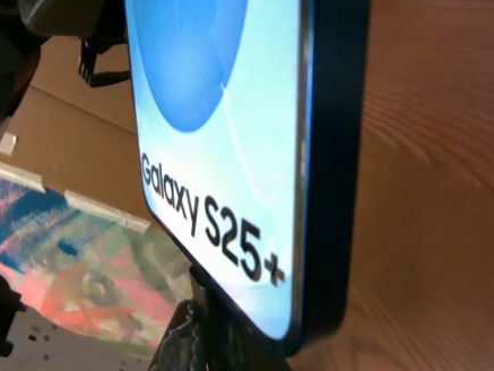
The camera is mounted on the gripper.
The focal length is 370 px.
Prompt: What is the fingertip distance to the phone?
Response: Around 71mm.

